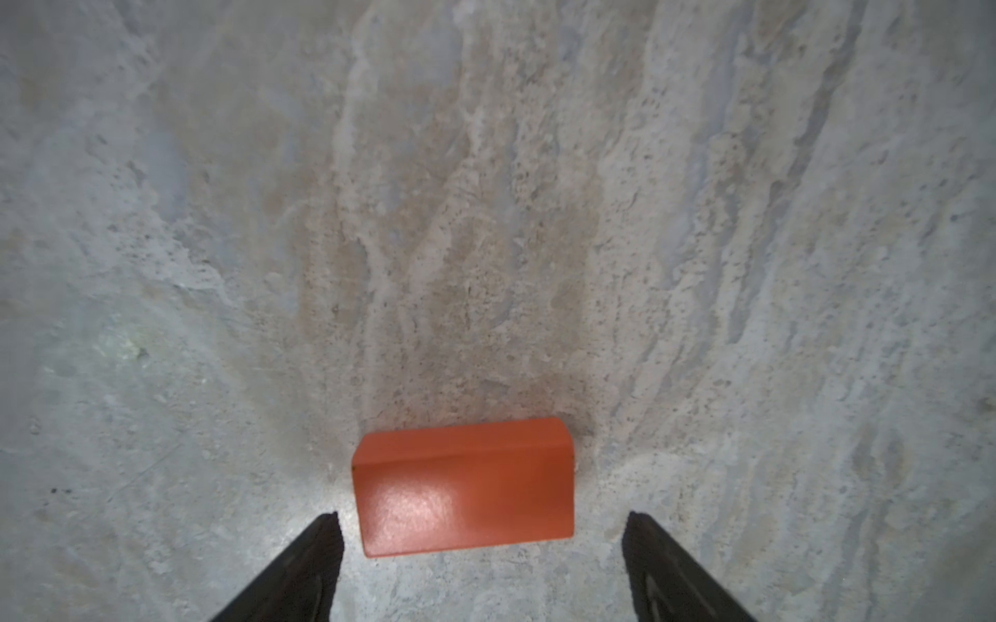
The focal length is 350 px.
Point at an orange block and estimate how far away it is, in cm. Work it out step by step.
Pixel: (461, 486)
Endpoints: (356, 496), (573, 475)
Span in the image = sqrt((573 - 356)^2 + (496 - 475)^2) = 218 px
Physical span ≈ 5.9 cm
Distance from the camera = focal length * physical span / span in the image = 350 * 5.9 / 218 = 9.5 cm
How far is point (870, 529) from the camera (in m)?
0.13
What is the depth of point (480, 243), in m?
0.10
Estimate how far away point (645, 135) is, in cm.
9.4
